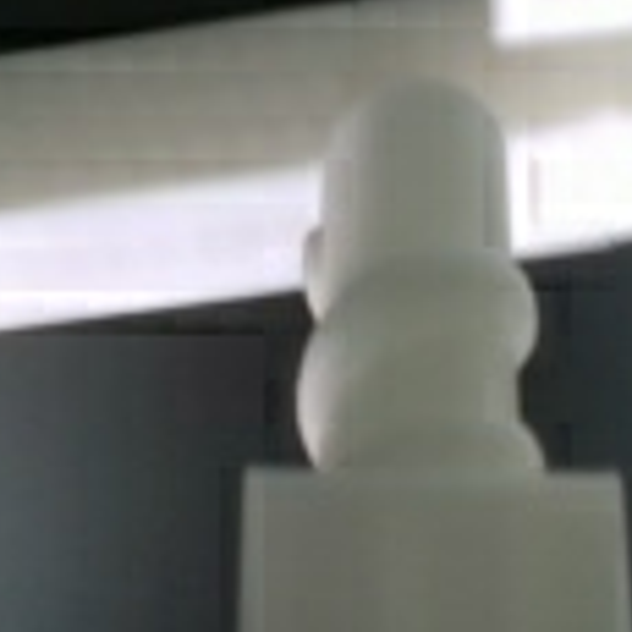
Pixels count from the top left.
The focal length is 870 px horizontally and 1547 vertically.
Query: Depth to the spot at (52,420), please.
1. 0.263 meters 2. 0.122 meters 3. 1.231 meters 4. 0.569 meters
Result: 1
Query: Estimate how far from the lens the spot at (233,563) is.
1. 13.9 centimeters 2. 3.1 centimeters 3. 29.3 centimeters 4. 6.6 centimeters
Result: 3
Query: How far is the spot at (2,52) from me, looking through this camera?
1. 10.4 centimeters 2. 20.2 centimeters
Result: 2
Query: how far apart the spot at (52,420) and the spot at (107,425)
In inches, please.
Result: 0.6 inches
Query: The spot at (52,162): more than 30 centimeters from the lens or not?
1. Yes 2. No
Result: 2
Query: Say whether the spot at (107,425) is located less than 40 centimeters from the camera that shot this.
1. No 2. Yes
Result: 2
